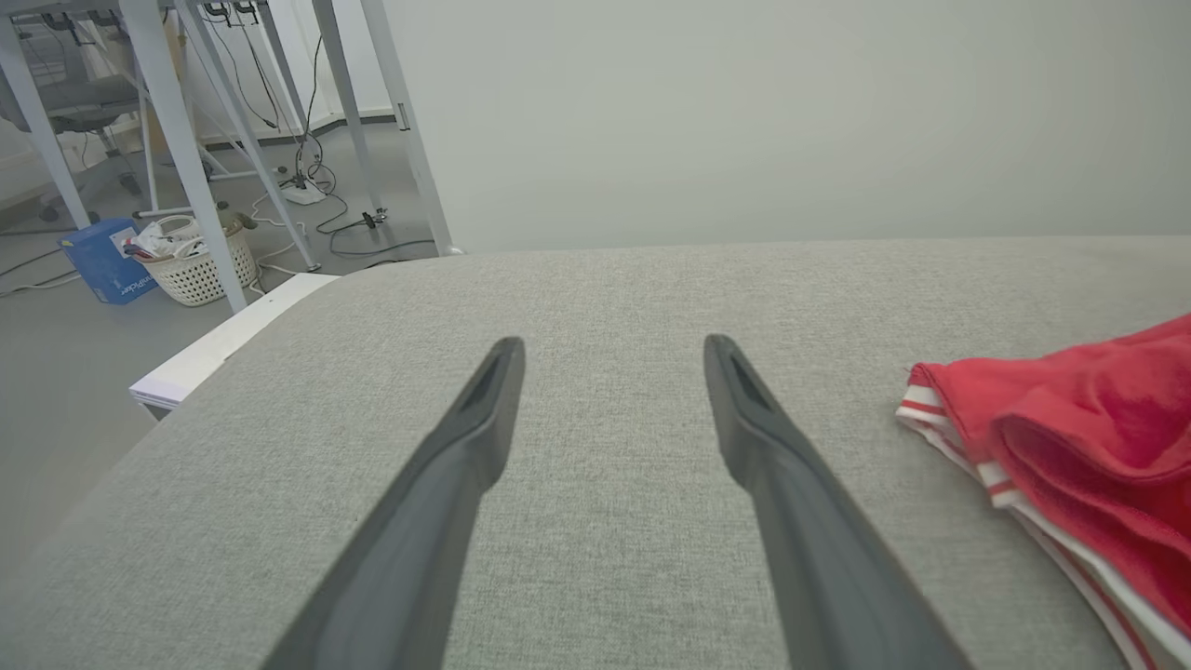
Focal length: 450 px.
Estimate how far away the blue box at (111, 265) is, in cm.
123.5
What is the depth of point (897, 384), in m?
0.235
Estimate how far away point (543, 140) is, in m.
0.595
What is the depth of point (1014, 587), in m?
0.155
